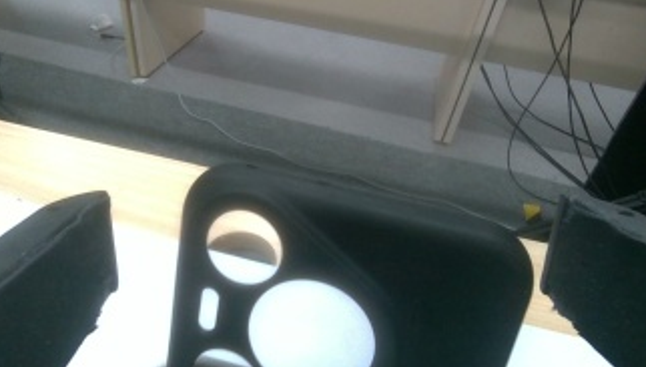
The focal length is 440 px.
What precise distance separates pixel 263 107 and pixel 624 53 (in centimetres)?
113.6

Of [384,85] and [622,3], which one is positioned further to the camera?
[384,85]

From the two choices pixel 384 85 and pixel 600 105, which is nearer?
pixel 600 105

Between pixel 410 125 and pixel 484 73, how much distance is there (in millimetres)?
345

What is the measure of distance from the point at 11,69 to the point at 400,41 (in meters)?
1.475

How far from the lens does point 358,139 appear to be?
1551 millimetres

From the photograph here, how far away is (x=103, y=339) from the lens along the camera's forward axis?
219mm

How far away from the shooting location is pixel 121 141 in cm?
136.1

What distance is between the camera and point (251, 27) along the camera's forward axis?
2164 mm

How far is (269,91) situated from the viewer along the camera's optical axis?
1714mm

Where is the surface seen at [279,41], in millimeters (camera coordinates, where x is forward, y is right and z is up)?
(2091, -213, 691)

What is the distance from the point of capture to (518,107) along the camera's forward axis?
171.1 cm

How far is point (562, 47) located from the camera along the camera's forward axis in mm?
1315

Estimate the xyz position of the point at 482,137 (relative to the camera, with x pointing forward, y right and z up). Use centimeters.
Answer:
(164.5, 57.9, 17.0)

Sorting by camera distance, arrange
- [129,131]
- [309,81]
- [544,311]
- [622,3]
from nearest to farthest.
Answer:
[544,311] → [622,3] → [129,131] → [309,81]

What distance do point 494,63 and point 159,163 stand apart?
1310mm

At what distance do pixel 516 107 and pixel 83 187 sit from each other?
170.9 cm

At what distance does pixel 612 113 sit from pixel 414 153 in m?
0.687

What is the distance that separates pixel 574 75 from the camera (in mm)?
1380

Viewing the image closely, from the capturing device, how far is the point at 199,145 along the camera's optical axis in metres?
1.401

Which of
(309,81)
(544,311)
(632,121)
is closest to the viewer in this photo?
(544,311)

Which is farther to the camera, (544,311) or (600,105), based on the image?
(600,105)

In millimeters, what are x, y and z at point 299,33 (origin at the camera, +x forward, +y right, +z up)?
(2192, -121, 763)
